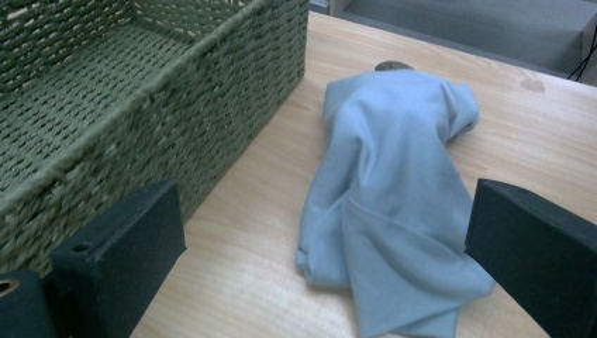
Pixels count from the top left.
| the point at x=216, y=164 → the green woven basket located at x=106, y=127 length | 110 mm. |
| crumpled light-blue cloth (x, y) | x=393, y=190 |
